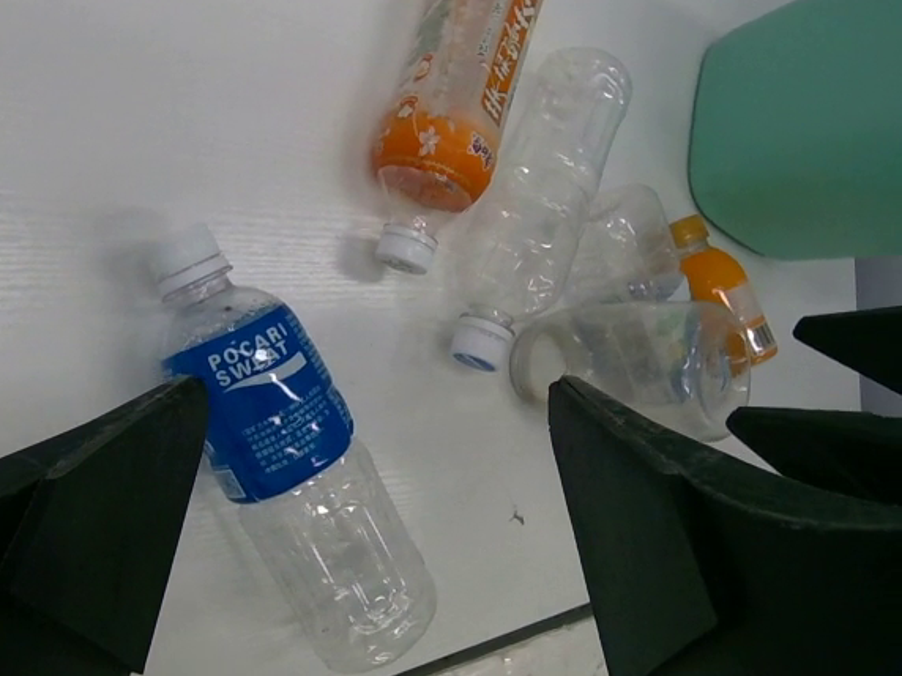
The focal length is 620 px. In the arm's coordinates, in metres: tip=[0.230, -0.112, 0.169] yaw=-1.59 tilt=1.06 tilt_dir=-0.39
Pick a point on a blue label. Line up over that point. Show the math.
Blue label: pixel (279, 419)
Going straight down, the gripper lands at: (237, 372)
Gap right in the image: about 0.017 m
Gap up in the image: about -0.020 m
Image right, in the arm's axes = (cos(yaw), sin(yaw)) = (cos(-1.59), sin(-1.59)) = (-0.019, -1.000)
Image up, in the arm's axes = (-sin(yaw), cos(yaw)) = (1.000, -0.019)
Move = gap right * image right + gap up * image up = 0.017 * (-0.019, -1.000) + (-0.020) * (1.000, -0.019) = (-0.020, -0.017) m
Target = tip + move = (0.230, -0.112) + (-0.020, -0.017) = (0.210, -0.129) m
Distance to move = sqrt((-0.020)^2 + (-0.017)^2) = 0.026 m
Lined up to begin with (within 0.02 m)? 0.026 >= 0.02, so no
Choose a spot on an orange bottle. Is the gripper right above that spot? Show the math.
Orange bottle: pixel (718, 281)
Going straight down, the gripper lands at: (237, 372)
Gap right in the image: about 0.360 m
Gap up in the image: about 0.057 m
Image right, in the arm's axes = (cos(yaw), sin(yaw)) = (cos(-1.59), sin(-1.59)) = (-0.019, -1.000)
Image up, in the arm's axes = (-sin(yaw), cos(yaw)) = (1.000, -0.019)
Move = gap right * image right + gap up * image up = 0.360 * (-0.019, -1.000) + 0.057 * (1.000, -0.019) = (0.050, -0.361) m
Target = tip + move = (0.230, -0.112) + (0.050, -0.361) = (0.280, -0.473) m
Distance to move = sqrt(0.050^2 + (-0.361)^2) = 0.364 m
Lined up (within 0.02 m)? 0.364 >= 0.02, so no
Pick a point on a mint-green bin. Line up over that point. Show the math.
Mint-green bin: pixel (795, 155)
Going straight down, the gripper lands at: (237, 372)
Gap right in the image: about 0.403 m
Gap up in the image: about 0.148 m
Image right, in the arm's axes = (cos(yaw), sin(yaw)) = (cos(-1.59), sin(-1.59)) = (-0.019, -1.000)
Image up, in the arm's axes = (-sin(yaw), cos(yaw)) = (1.000, -0.019)
Move = gap right * image right + gap up * image up = 0.403 * (-0.019, -1.000) + 0.148 * (1.000, -0.019) = (0.140, -0.406) m
Target = tip + move = (0.230, -0.112) + (0.140, -0.406) = (0.370, -0.518) m
Distance to move = sqrt(0.140^2 + (-0.406)^2) = 0.429 m
Lined up to begin with (within 0.02 m)? 0.429 >= 0.02, so no
